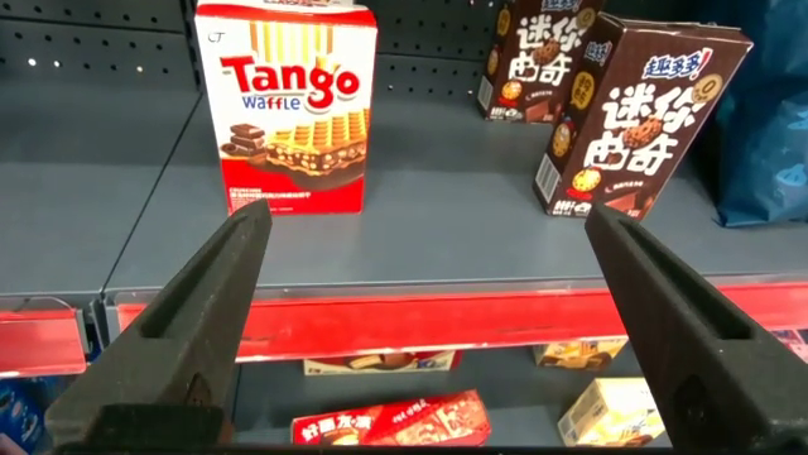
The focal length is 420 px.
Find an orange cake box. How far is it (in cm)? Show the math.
Pixel: (287, 51)
Endpoints: (210, 106), (370, 106)
Size in pixels = 370 - 210 = 160 px
True size ≈ 9.6 cm
Distance from the camera = focal length * true size / size in pixels = 420 * 9.6 / 160 = 25.2 cm
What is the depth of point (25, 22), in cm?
39.3
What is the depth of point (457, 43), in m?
0.469
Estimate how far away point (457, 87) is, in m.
0.504
